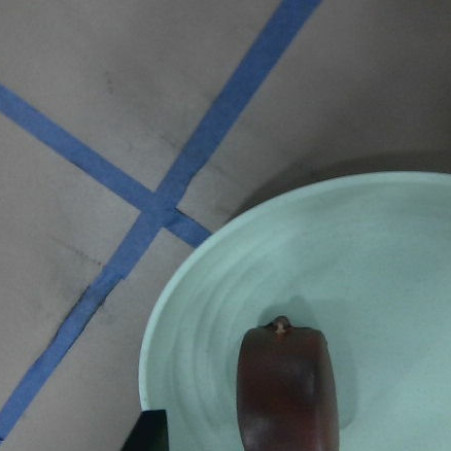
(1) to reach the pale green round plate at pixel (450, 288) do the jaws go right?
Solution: Yes.
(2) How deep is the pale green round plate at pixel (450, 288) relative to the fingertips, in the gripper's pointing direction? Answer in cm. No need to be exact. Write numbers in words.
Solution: Three centimetres.
